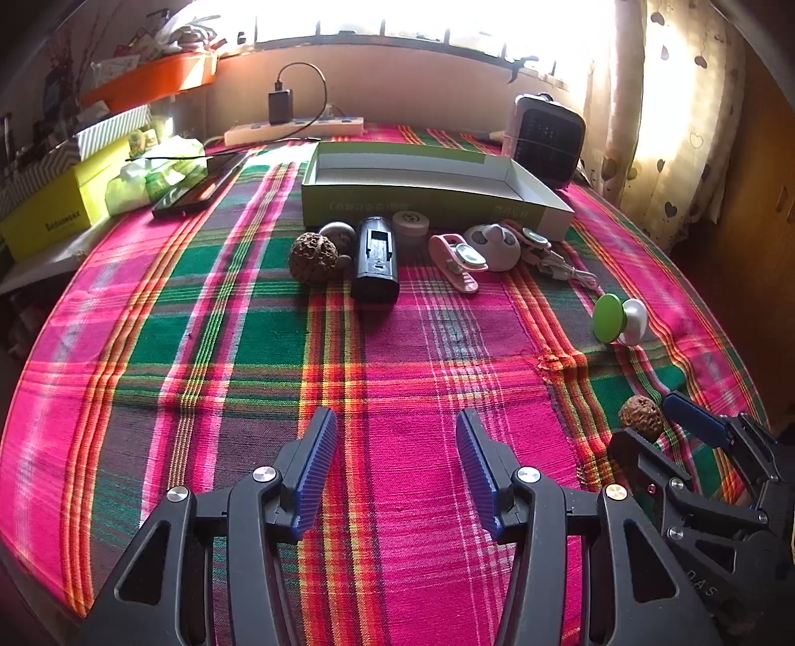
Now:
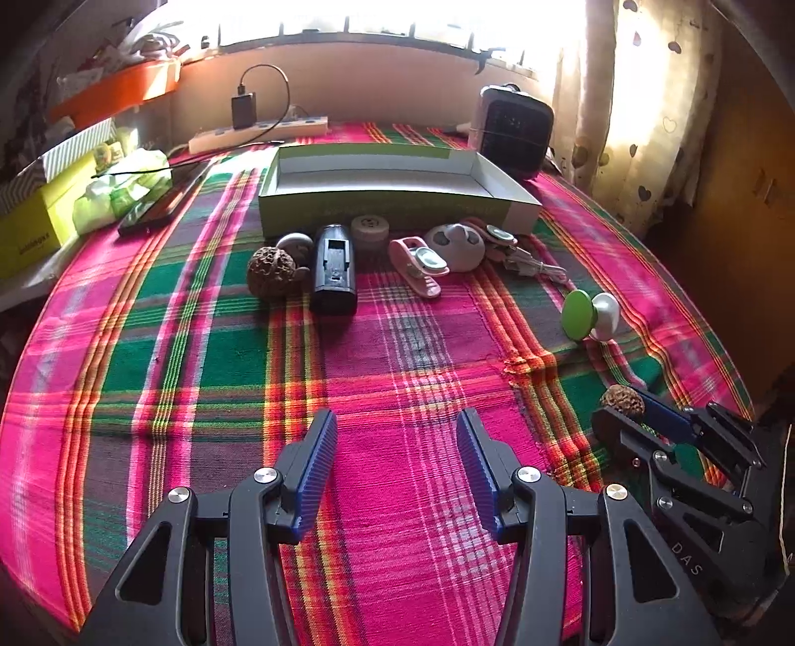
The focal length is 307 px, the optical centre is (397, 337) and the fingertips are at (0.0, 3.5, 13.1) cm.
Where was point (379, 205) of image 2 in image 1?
[418, 202]
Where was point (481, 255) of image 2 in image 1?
[517, 256]
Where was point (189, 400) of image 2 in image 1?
[222, 376]
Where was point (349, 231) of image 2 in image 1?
[390, 224]
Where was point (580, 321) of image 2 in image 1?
[610, 324]
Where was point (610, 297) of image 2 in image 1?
[639, 303]
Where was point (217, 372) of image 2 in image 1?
[253, 351]
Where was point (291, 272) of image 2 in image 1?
[334, 258]
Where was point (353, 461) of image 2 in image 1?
[389, 445]
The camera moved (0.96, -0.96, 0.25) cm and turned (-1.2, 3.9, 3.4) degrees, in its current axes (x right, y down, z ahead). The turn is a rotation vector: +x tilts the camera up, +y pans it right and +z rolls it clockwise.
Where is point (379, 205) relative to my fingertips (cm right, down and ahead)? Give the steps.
In image 1: (418, 202)
Lens distortion: too large to triangulate
Depth by eye ≈ 21.2 cm
Right of the camera ≈ -1.3 cm
Down from the camera ≈ -9.8 cm
From the fingertips = (right, down, depth) − fingertips = (-1.3, -9.8, 21.2) − (0.0, 3.5, 13.1) = (-1.3, -13.3, 8.1) cm
Between the fingers? no
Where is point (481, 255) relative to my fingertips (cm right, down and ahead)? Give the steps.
In image 1: (517, 256)
Lens distortion: too large to triangulate
Depth by eye ≈ 21.0 cm
Right of the camera ≈ 6.1 cm
Down from the camera ≈ -6.0 cm
From the fingertips = (right, down, depth) − fingertips = (6.1, -6.0, 21.0) − (0.0, 3.5, 13.1) = (6.1, -9.5, 7.9) cm
Between the fingers? no
